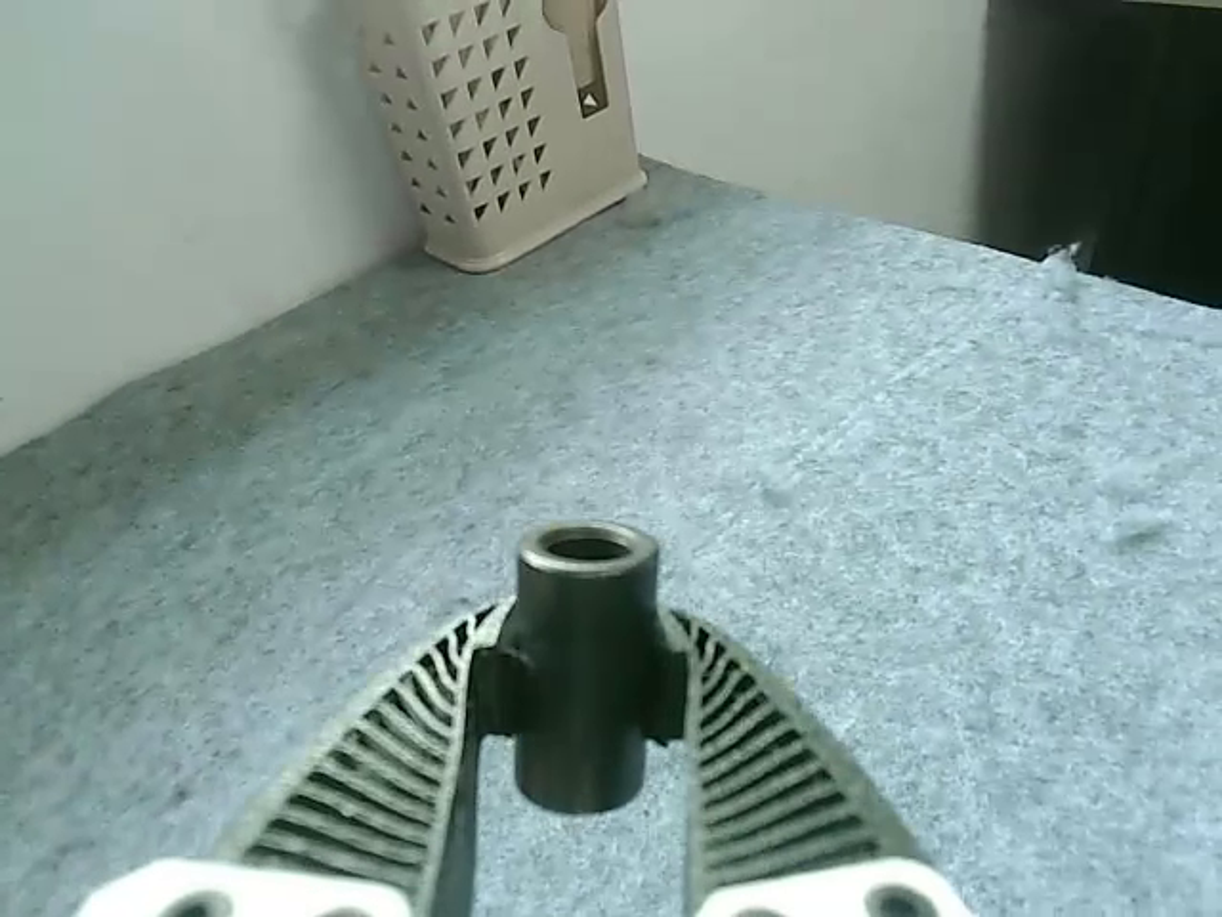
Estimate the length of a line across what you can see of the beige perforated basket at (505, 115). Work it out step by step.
True size: about 14.4 cm
Opposite edges: (392, 141), (629, 102)
Apparent size = sqrt((629 - 392)^2 + (141 - 102)^2) = 240 px
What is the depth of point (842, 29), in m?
0.77
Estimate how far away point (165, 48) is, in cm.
40.6
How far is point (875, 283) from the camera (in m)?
0.44
